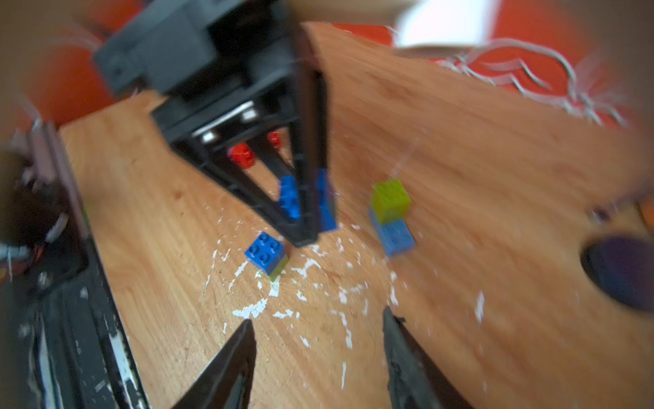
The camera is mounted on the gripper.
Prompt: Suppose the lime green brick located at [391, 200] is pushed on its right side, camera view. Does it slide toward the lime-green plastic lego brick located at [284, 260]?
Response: yes

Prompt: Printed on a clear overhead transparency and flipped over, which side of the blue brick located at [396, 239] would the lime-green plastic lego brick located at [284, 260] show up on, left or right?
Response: right

